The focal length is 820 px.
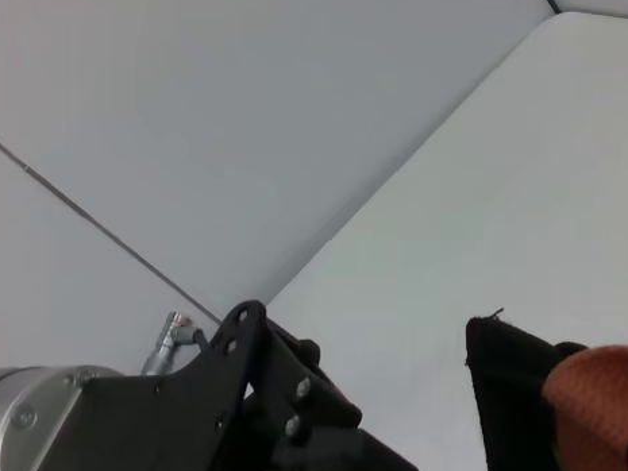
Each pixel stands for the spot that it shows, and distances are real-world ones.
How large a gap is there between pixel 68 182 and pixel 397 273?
26.4 cm

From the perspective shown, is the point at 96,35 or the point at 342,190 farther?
the point at 342,190

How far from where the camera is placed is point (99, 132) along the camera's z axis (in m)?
0.632

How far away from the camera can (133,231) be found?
673mm

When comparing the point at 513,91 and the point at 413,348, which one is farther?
the point at 513,91

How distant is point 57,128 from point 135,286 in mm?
150

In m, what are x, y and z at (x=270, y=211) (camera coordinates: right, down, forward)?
(-0.038, -0.021, 0.708)

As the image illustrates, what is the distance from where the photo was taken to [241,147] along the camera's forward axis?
2.224 ft

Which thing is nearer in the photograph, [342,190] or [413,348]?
[413,348]

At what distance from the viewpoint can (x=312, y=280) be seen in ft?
2.243

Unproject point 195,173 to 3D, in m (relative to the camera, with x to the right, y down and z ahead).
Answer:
(-0.098, -0.051, 0.672)

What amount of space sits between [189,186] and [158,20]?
13.6cm

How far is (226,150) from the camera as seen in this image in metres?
0.674

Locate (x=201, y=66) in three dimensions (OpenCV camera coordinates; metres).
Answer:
(-0.088, -0.133, 0.641)

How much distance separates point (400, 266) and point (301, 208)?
0.135 metres

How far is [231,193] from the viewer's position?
0.690 m

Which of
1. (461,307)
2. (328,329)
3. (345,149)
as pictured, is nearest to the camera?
(461,307)

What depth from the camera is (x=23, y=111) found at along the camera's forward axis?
0.607 meters

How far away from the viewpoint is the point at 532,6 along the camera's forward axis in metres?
0.721

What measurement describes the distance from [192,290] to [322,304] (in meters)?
0.128

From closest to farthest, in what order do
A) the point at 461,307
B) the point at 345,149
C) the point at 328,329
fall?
the point at 461,307 → the point at 328,329 → the point at 345,149

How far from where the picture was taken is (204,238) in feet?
2.285

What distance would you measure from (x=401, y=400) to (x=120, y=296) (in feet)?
0.920
